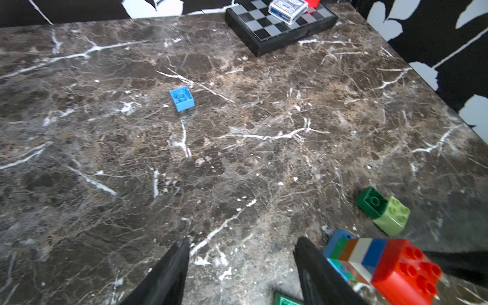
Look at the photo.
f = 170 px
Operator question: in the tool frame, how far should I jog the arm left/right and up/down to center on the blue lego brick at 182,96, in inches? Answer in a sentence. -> The in-plane displacement from the gripper axis to the blue lego brick at 182,96 amounts to 4.1 in left and 1.0 in up.
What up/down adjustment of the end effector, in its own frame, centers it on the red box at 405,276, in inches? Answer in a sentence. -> The TCP, moving up or down in the gripper's own frame to center on the red box at 405,276, needs to go 2.5 in down.
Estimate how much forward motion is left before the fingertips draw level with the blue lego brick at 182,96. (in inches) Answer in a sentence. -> In the gripper's forward direction, the gap from the tips to the blue lego brick at 182,96 measures 9.9 in.
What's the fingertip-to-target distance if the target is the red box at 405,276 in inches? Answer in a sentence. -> The distance separating the red box at 405,276 from the fingertips is 6.0 in.
